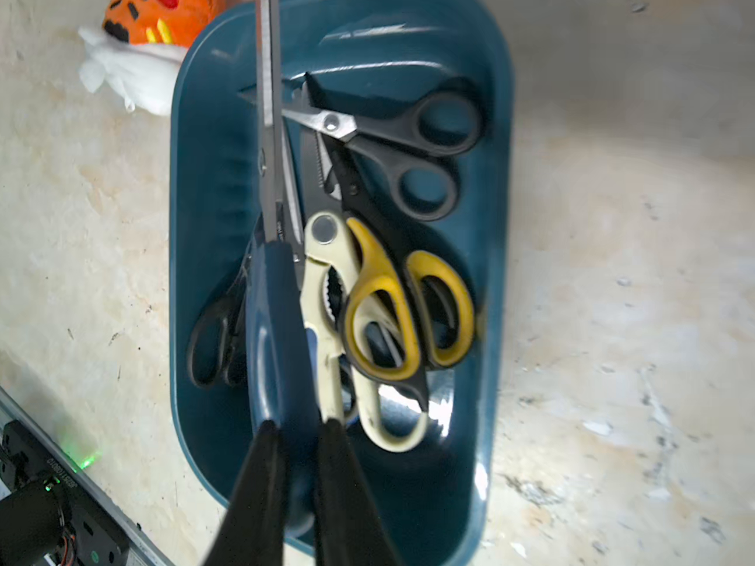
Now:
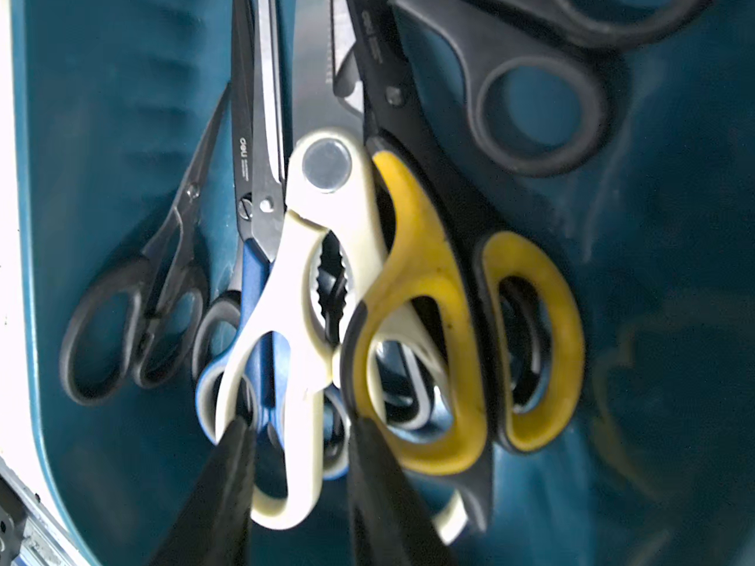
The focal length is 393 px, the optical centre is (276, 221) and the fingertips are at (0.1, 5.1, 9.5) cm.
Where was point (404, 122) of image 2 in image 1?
[360, 202]
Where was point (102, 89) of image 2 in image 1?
[200, 204]
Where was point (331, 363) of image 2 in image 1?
[339, 340]
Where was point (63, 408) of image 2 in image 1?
[189, 391]
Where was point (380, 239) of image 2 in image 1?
[357, 264]
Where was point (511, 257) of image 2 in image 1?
[424, 264]
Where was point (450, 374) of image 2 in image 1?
[400, 330]
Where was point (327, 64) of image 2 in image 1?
[319, 178]
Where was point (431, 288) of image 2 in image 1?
[383, 284]
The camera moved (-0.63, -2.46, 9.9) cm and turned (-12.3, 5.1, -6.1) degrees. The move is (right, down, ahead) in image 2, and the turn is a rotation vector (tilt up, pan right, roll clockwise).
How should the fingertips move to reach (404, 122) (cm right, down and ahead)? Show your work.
Match in image 1: (360, 202)
Lens distortion: small
With the camera's turn undone = (360, 202) rotated by (12.3, -5.1, 6.1) degrees = (332, 124)
Shift in x = 332 - 404 = -72 px
Pixels from centre = 332 - 276 = 56 px
Depth = (focal length · move right - pixels from centre · move ahead) / shift = (393 · (-0.63) - 56 · 9.9) / (-72) = (-247.59 - 554.4) / (-72) = -801.99 / (-72) = 11.1 cm
Right of the camera ≈ 3.6 cm
Down from the camera ≈ -2.6 cm
From the fingertips = (right, down, depth) - fingertips = (3.6, -2.6, 11.1) - (0.1, 5.1, 9.5) = (3.5, -7.7, 1.6) cm
Between the fingers? no
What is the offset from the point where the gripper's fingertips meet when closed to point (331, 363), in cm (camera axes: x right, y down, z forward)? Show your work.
Match in image 1: (339, 340)
Lens distortion: small
With the camera's turn undone = (339, 340) rotated by (12.3, -5.1, 6.1) degrees = (294, 256)
Shift in y = 256 - 363 = -107 px
Pixels from centre = 256 - 221 = 35 px
Depth = (focal length · move down - pixels from centre · move ahead) / shift = (393 · (-2.46) - 35 · 9.9) / (-107) = (-966.78 - 346.5) / (-107) = -1313.28 / (-107) = 12.3 cm
Right of the camera ≈ 1.7 cm
Down from the camera ≈ 4.1 cm
From the fingertips = (right, down, depth) - fingertips = (1.7, 4.1, 12.3) - (0.1, 5.1, 9.5) = (1.6, -1.0, 2.8) cm
Between the fingers? no
